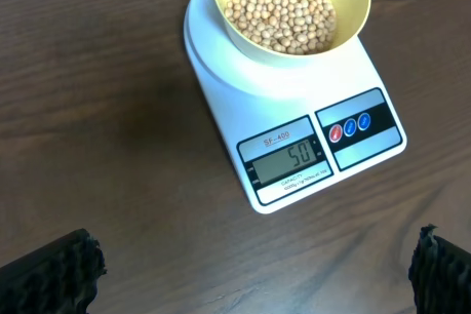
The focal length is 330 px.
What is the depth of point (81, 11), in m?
0.304
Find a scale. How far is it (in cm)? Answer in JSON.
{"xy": [308, 121], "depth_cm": 28.1}
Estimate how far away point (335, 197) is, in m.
0.289
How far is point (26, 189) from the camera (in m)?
0.259
